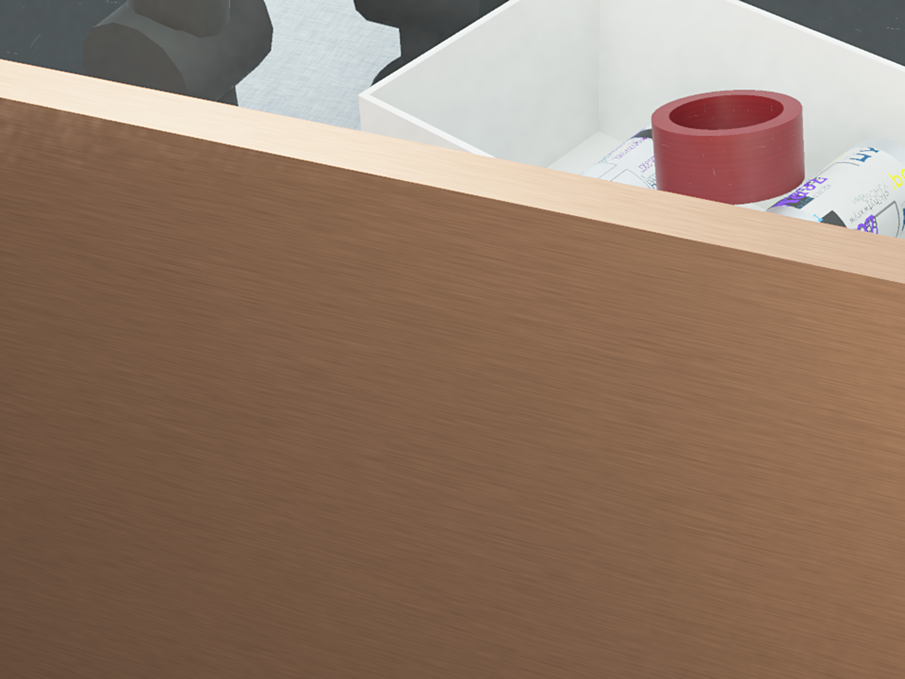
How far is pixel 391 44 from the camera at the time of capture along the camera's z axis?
1589 millimetres

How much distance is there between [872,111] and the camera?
49.47 inches

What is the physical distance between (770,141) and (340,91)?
0.496 m

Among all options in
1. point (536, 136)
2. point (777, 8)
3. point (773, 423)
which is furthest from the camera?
point (777, 8)

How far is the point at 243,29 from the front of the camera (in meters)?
1.316

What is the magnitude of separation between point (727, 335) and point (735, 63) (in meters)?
0.809

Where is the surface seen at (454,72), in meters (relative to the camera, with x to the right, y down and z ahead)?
(0.002, -0.192, 1.290)

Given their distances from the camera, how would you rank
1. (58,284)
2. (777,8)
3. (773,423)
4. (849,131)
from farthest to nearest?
(777,8) > (849,131) > (58,284) > (773,423)

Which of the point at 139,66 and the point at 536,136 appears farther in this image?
the point at 536,136

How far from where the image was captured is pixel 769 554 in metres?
0.606

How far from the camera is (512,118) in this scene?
53.93 inches

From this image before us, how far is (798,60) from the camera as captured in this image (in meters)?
1.279

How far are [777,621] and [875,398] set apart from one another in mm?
117

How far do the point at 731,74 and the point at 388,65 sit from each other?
0.312 metres

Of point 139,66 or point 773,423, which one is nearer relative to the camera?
point 773,423

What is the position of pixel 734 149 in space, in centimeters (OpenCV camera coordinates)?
(18.1, -12.2, 115.0)

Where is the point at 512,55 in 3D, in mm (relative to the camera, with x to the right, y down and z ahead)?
(45, -212, 1334)

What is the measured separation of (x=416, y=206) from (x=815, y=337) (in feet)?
0.428

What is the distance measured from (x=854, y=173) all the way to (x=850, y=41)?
182.6 centimetres

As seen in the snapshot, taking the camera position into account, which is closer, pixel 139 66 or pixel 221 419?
pixel 221 419

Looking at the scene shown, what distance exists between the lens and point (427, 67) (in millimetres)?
1264

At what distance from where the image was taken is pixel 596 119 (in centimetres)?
146.0

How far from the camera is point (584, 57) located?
1.407 metres
